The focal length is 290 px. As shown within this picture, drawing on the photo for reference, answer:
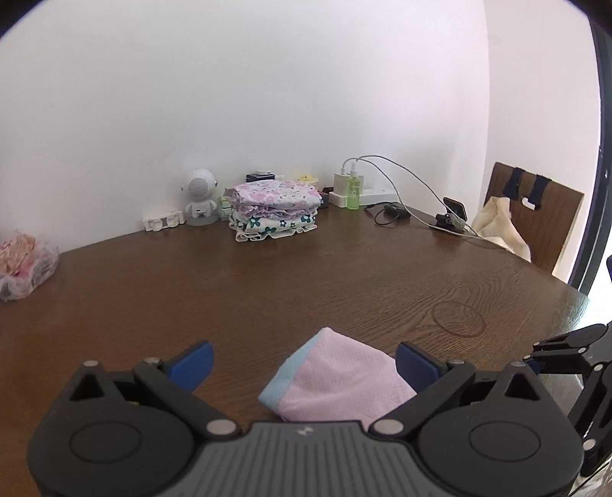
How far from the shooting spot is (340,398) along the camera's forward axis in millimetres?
195

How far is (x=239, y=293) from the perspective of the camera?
384 mm

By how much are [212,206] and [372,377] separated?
0.581 metres

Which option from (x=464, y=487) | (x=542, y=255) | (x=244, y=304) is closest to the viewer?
(x=464, y=487)

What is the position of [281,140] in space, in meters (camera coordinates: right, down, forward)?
(-0.065, -0.364, 0.704)

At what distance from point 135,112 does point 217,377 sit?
0.628 meters

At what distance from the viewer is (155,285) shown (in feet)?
1.313

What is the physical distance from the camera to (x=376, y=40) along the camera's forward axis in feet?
2.139

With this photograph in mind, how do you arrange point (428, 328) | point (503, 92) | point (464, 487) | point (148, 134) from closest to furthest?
point (464, 487) < point (428, 328) < point (148, 134) < point (503, 92)

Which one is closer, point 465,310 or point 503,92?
point 465,310

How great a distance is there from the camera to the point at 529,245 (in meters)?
0.768

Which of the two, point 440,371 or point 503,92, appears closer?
point 440,371

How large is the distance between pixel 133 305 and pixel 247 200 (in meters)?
0.266

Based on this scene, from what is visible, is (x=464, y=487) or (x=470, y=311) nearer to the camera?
(x=464, y=487)

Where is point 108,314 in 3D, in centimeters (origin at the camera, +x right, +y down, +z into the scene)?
(-27.7, 5.5, 32.8)

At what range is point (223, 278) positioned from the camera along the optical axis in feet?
1.363

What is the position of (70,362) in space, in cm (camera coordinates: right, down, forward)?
(-28.1, 10.4, 24.1)

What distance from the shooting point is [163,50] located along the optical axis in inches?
17.75

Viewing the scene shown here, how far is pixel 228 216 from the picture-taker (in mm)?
658

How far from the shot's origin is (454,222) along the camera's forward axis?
596 mm

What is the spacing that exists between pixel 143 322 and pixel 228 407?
0.587 ft

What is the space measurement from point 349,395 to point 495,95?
148.9cm
